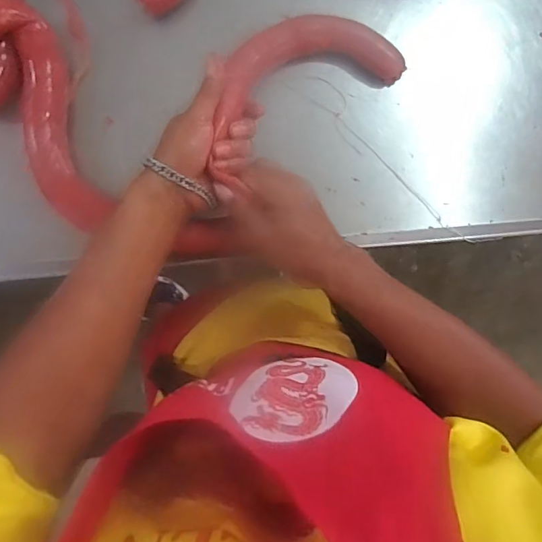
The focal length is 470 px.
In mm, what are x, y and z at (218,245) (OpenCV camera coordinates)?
(-49, -31, 475)

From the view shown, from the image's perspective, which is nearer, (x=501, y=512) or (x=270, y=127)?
(x=501, y=512)

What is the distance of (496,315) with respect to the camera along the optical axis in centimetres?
131.1

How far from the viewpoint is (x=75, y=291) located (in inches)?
15.04

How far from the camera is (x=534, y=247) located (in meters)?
1.28

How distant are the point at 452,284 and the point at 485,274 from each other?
0.315 feet

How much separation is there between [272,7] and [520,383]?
0.44 meters

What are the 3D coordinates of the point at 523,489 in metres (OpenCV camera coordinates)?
(0.127, 0.104, 0.246)

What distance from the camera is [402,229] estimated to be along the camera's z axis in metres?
0.49

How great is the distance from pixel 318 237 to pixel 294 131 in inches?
5.15

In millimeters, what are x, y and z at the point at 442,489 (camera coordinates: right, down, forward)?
(85, 102, 246)

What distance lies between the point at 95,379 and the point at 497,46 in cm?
51.6

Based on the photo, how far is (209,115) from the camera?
405mm

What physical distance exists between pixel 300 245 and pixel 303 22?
0.749 feet

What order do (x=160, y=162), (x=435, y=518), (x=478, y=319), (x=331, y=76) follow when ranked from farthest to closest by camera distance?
(x=478, y=319)
(x=331, y=76)
(x=160, y=162)
(x=435, y=518)

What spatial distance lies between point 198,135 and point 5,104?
198mm

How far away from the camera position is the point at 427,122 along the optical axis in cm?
48.0

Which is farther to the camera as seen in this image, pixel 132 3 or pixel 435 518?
pixel 132 3

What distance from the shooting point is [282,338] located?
48.5 centimetres

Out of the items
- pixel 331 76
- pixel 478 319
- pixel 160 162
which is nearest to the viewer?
pixel 160 162

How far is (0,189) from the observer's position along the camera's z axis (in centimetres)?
47.0

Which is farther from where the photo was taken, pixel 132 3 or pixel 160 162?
pixel 132 3

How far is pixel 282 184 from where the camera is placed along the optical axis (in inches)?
17.01
